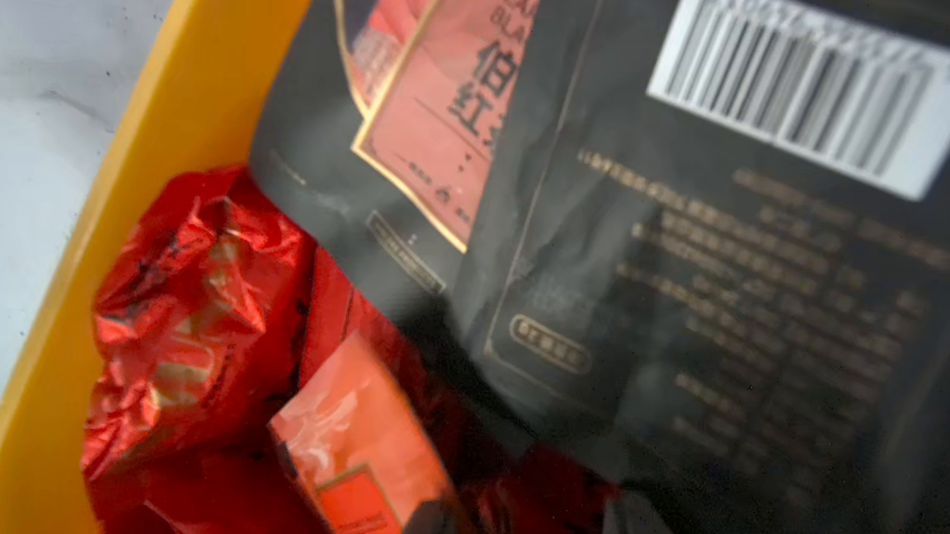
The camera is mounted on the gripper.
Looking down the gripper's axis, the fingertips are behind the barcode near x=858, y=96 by 5 millimetres.
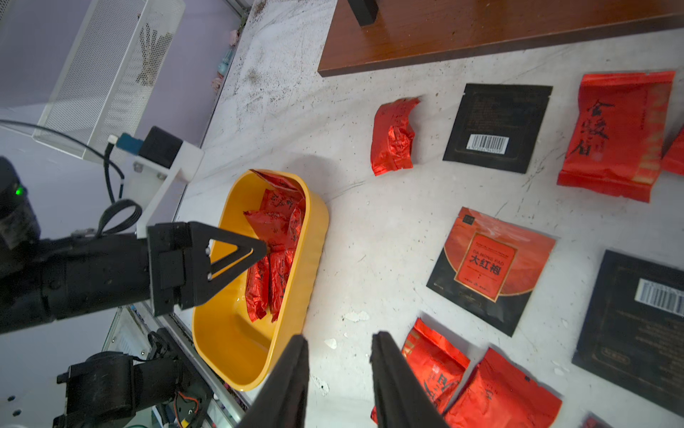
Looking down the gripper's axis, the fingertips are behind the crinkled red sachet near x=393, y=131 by 226 millimetres.
